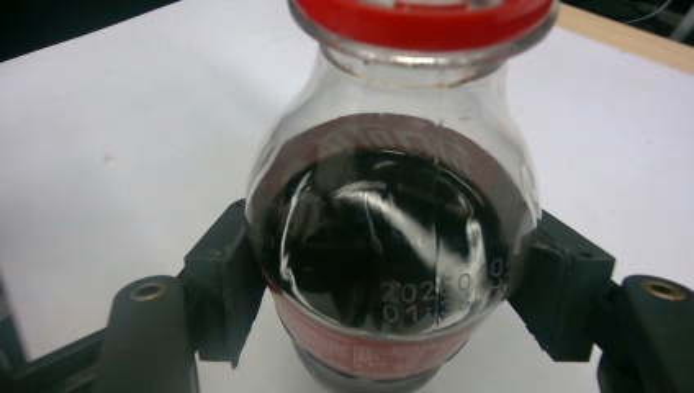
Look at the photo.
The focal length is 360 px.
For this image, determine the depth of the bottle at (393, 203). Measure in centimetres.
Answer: Roughly 6.5 centimetres.
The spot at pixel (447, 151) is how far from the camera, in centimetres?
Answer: About 6.5 centimetres from the camera.
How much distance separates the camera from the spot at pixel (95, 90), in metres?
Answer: That's 0.317 metres.
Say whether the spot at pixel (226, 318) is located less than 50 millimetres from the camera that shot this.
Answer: No.
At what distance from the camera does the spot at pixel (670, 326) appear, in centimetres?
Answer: The spot at pixel (670, 326) sits about 5.5 centimetres away.
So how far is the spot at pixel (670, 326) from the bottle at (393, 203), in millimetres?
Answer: They're about 47 millimetres apart.
